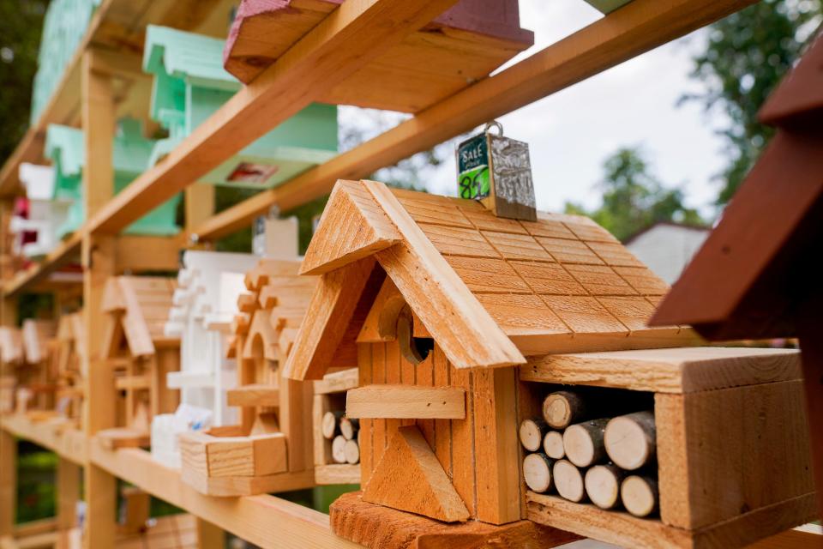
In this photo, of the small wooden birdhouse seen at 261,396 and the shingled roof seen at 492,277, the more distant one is the small wooden birdhouse.
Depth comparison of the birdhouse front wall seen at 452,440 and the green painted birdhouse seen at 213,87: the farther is the green painted birdhouse.
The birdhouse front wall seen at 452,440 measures 12.3 cm across.
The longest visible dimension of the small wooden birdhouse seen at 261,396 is 20.7 cm.
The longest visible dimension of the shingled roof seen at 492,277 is 26.7 cm.
